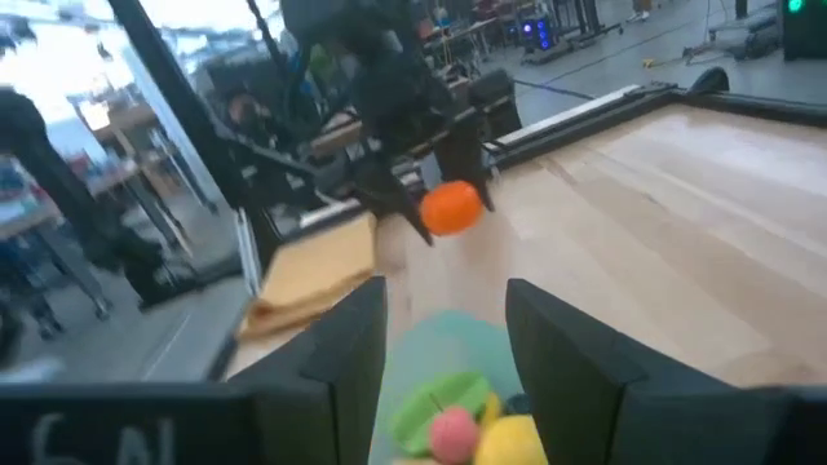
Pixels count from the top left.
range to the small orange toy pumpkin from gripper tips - 9.2 in
